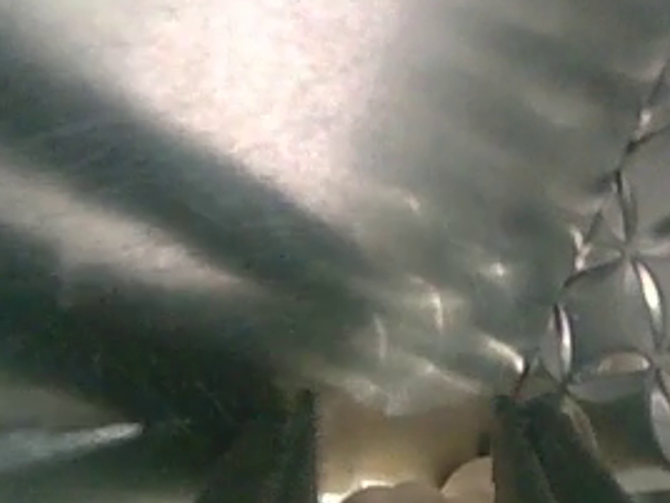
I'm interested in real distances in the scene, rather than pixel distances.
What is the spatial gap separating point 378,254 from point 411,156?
0.01 meters

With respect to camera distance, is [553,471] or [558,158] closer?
[553,471]

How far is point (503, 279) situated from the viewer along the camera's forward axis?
0.11m

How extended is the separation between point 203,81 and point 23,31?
0.01m

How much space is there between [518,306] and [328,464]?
0.03 meters

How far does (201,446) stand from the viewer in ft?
0.32

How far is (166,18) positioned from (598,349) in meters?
0.06

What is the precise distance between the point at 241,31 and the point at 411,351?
0.142 feet

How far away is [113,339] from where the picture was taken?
0.09m

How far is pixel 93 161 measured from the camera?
77 millimetres

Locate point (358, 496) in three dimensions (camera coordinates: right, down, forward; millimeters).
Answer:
(3, 25, 105)

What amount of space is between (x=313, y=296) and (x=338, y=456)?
2.1 centimetres

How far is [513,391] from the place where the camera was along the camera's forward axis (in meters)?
0.12

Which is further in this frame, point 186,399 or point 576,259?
point 576,259

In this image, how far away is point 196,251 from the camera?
0.285ft

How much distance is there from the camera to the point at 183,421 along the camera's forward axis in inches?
3.73

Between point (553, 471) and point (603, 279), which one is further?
point (603, 279)

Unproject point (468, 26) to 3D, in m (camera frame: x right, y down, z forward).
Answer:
(0.013, -0.022, 0.092)

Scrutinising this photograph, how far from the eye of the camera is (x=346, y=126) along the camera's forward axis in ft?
0.29

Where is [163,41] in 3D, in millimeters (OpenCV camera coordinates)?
(-13, -16, 76)

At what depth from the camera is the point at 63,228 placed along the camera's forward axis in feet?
0.26
